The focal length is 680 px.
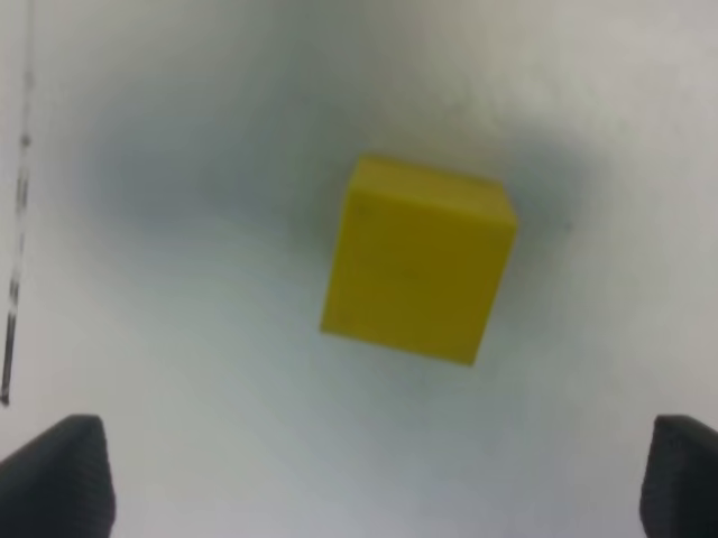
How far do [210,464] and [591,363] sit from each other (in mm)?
129

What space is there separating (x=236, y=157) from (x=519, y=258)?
0.083 m

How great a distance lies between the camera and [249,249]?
198 millimetres

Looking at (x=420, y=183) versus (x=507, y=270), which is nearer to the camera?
(x=420, y=183)

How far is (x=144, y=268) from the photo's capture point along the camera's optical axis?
205 mm

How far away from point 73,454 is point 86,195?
10.9 centimetres

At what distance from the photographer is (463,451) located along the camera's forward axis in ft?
0.709

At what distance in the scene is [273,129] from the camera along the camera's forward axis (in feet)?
0.601

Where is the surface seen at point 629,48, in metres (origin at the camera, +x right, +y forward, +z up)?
(0.064, 0.165, 0.054)

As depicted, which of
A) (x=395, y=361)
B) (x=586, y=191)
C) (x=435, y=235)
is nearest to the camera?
(x=435, y=235)

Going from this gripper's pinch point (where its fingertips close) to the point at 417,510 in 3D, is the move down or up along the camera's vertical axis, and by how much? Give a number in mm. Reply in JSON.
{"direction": "down", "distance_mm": 49}

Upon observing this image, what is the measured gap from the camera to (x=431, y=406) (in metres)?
0.211

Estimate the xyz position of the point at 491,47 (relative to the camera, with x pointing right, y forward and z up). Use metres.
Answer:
(0.031, 0.168, 0.056)

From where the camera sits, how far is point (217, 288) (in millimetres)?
205

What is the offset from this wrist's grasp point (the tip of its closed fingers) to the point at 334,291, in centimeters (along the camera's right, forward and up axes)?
(-1.1, 4.1, 2.6)

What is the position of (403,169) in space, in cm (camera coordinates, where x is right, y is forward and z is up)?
(1.0, 18.0, 2.7)

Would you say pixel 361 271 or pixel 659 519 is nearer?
pixel 659 519

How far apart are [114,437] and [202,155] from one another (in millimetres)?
107

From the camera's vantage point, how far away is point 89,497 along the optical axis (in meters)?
0.114

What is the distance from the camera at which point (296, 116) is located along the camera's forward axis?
0.593 feet

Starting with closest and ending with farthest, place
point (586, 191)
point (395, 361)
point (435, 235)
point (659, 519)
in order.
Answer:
point (659, 519), point (435, 235), point (586, 191), point (395, 361)

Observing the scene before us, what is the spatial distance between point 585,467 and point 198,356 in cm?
12.5

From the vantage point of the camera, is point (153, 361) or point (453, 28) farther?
point (153, 361)

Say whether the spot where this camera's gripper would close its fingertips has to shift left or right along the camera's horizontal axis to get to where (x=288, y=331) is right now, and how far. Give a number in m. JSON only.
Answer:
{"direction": "left", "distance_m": 0.027}

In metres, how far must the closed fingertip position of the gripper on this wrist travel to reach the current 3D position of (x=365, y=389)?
0.089

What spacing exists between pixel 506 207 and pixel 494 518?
0.114 metres

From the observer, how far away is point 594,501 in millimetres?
217
